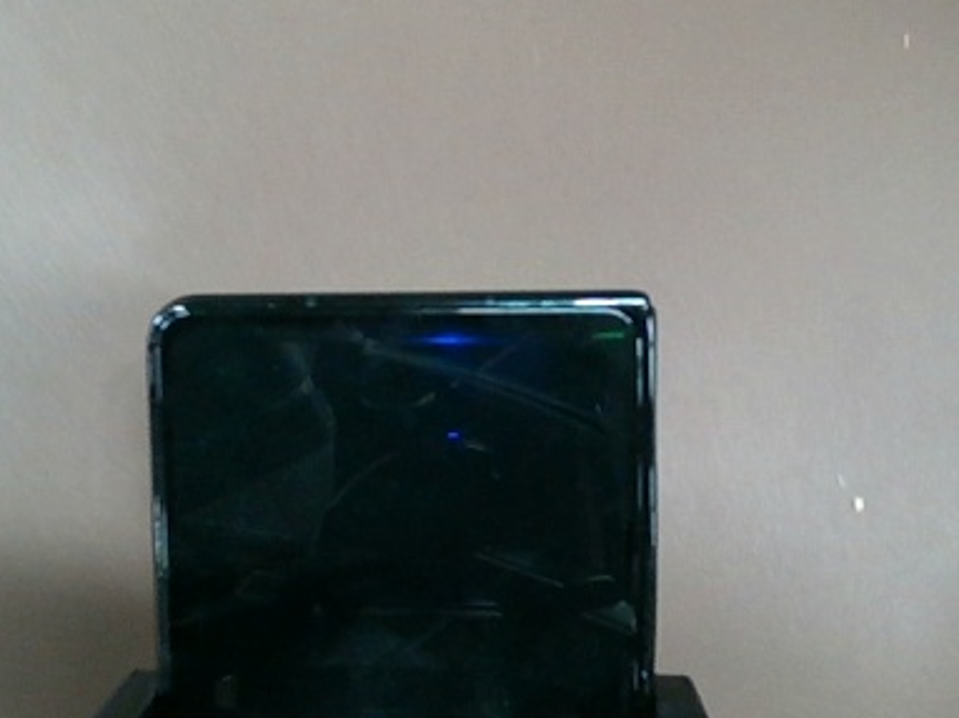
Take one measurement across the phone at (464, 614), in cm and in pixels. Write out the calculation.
Physical size ≈ 6.7 cm
Edge pixels: (161, 614), (652, 614)
Size in the image = 652 - 161 = 491 px
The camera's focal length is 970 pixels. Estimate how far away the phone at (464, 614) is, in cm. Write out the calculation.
Distance = focal length · physical size / size in the image = 970 · 6.7 / 491 = 13.2 cm
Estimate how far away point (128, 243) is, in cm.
18.5
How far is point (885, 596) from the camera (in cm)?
26.3
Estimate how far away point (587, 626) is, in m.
0.131
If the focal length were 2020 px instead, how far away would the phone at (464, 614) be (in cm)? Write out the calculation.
Distance = focal length · physical size / size in the image = 2020 · 6.7 / 491 = 27.6 cm
